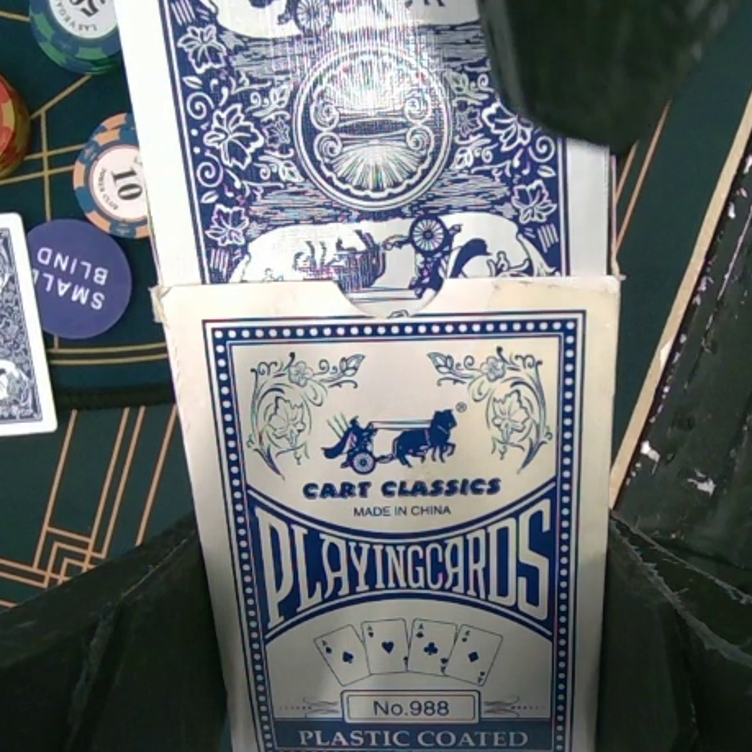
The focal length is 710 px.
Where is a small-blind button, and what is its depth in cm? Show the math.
Pixel: (79, 277)
Edge pixels: (73, 220), (92, 338)
Size in the image = √((92 - 73)² + (338 - 220)²) = 120 px
True size ≈ 4.7 cm
Distance = focal length × true size / size in the image = 710 × 4.7 / 120 = 27.8 cm
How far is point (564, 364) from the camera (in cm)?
10.1
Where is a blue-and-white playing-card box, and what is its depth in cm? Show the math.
Pixel: (392, 534)
Edge pixels: (199, 529), (605, 529)
Size in the image = 605 - 199 = 406 px
True size ≈ 6.2 cm
Distance = focal length × true size / size in the image = 710 × 6.2 / 406 = 10.8 cm
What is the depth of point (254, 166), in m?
0.10
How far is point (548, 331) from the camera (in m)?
0.10
